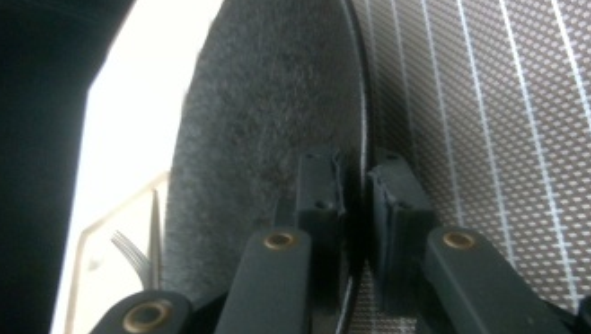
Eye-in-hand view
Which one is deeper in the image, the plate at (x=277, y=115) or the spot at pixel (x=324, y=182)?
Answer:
plate at (x=277, y=115)
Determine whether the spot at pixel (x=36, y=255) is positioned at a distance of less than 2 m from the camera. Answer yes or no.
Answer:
Yes.
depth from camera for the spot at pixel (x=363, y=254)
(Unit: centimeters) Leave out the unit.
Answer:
9.1
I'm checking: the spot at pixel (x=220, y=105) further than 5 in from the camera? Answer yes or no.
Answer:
Yes.
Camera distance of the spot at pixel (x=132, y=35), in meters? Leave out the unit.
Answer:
0.567
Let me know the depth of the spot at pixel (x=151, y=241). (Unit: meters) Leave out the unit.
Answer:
0.327
